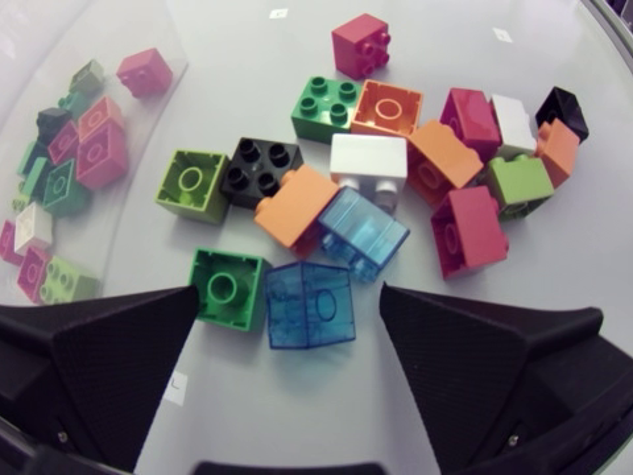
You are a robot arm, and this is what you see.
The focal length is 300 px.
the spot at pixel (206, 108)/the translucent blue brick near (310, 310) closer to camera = The translucent blue brick near (310, 310)
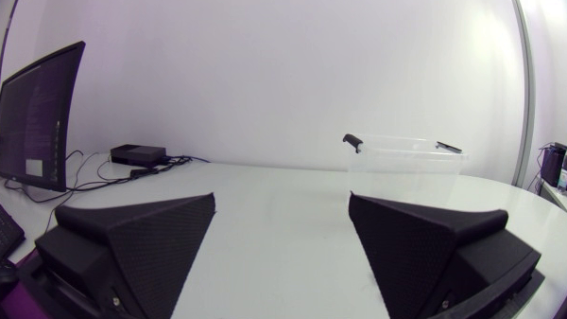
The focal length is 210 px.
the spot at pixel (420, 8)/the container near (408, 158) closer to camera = The container near (408, 158)
